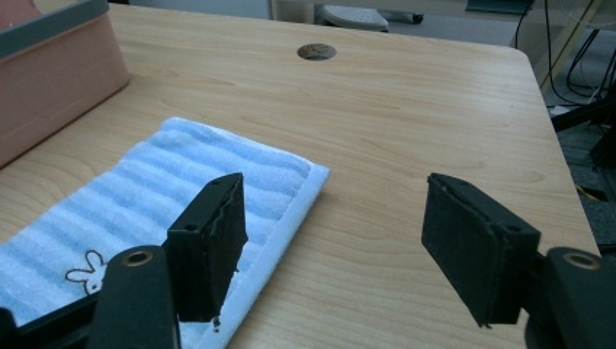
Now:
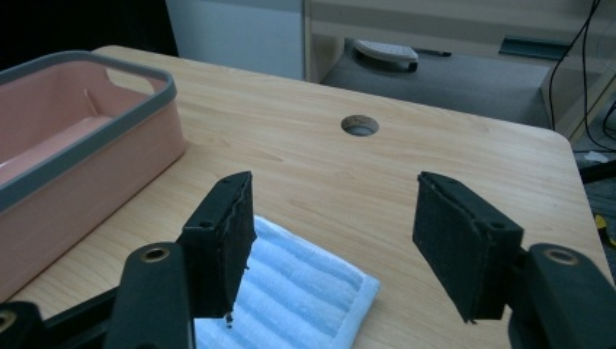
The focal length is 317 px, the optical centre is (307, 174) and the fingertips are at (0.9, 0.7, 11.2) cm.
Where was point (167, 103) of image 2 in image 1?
[99, 16]
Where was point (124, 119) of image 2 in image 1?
[41, 24]
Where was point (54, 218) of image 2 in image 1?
out of view
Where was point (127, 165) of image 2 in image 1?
[55, 82]
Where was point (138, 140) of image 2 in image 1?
[66, 54]
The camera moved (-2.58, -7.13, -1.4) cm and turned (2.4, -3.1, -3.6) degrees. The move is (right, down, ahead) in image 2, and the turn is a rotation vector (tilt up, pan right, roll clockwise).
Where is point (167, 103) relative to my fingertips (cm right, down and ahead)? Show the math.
In image 1: (99, 16)
Lens distortion: small
Without the rotation = (99, 16) rotated by (-2.4, 3.1, 3.6) degrees = (136, 25)
Shift in y = 25 - 103 = -78 px
Pixels from centre = 25 - 174 = -149 px
Depth = (focal length · move down - pixels from centre · move ahead) / shift = (317 · (-7.13) - (-149) · (-1.4)) / (-78) = (-2260.21 - 208.6) / (-78) = -2468.81 / (-78) = 31.7 cm
Right of the camera = (x - centre x) · depth / focal length = (167 - 307) · 31.7 / 317 = -14.0 cm
Down from the camera = (y - centre y) · depth / focal length = (103 - 174) · 31.7 / 317 = -7.1 cm
Offset = (right, down, depth) - fingertips = (-14.0, -7.1, 31.7) - (0.9, 0.7, 11.2) = (-14.9, -7.8, 20.5) cm
Would closing now pinch that exact spot? no
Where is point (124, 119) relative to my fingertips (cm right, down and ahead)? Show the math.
In image 1: (41, 24)
Lens distortion: small
Without the rotation = (41, 24) rotated by (-2.4, 3.1, 3.6) degrees = (82, 31)
Shift in y = 31 - 119 = -88 px
Pixels from centre = 31 - 174 = -143 px
Depth = (focal length · move down - pixels from centre · move ahead) / shift = (317 · (-7.13) - (-143) · (-1.4)) / (-88) = (-2260.21 - 200.2) / (-88) = -2460.41 / (-88) = 28.0 cm
Right of the camera = (x - centre x) · depth / focal length = (124 - 307) · 28.0 / 317 = -16.2 cm
Down from the camera = (y - centre y) · depth / focal length = (119 - 174) · 28.0 / 317 = -4.9 cm
Offset = (right, down, depth) - fingertips = (-16.2, -4.9, 28.0) - (0.9, 0.7, 11.2) = (-17.1, -5.6, 16.8) cm
Would closing now pinch that exact spot? no
